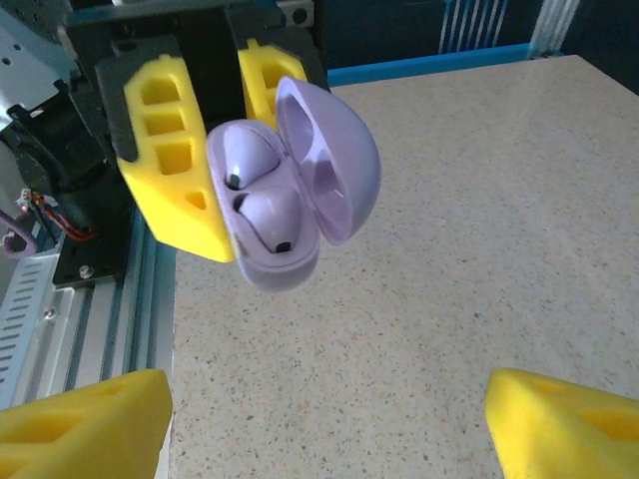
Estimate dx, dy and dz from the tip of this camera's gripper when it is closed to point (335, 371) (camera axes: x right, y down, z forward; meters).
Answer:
(0.011, 0.075, 0.240)

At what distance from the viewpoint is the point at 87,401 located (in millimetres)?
73

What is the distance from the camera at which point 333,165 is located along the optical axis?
0.09m

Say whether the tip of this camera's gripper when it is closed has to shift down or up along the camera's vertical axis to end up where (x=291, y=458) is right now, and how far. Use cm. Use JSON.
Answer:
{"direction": "down", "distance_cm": 12.6}

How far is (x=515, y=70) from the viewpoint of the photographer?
26.54 inches

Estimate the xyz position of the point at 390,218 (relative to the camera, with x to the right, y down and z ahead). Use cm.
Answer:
(8.0, -2.9, 45.0)

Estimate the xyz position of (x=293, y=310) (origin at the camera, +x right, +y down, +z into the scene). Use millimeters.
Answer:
(-27, 64, 373)

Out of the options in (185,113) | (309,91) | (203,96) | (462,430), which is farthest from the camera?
(462,430)

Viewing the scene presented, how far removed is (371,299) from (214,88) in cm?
27.1

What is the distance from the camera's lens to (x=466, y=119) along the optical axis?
579 mm

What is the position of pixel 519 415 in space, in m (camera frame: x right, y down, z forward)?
(0.040, 0.035, 0.078)

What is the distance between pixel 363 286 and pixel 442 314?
79mm

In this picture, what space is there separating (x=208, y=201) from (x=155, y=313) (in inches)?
12.24

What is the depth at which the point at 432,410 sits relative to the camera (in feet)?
1.01

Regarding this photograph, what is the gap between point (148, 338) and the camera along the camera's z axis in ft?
1.19

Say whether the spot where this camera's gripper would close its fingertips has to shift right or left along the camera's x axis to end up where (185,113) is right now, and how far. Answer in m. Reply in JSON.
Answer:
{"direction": "left", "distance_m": 0.042}

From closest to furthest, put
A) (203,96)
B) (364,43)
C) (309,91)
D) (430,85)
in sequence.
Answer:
(309,91) < (203,96) < (430,85) < (364,43)

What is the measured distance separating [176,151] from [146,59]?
0.109ft

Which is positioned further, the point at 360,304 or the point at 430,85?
the point at 430,85

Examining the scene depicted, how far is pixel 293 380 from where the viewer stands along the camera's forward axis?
0.33 meters

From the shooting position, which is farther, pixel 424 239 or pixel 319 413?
pixel 424 239

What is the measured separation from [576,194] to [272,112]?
47.1cm

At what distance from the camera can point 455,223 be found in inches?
17.35

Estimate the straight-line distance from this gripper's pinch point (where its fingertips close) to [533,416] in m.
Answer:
0.04

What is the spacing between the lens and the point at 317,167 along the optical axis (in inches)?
3.82

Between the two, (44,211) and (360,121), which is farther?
(44,211)

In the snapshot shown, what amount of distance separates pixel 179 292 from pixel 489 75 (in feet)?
2.01
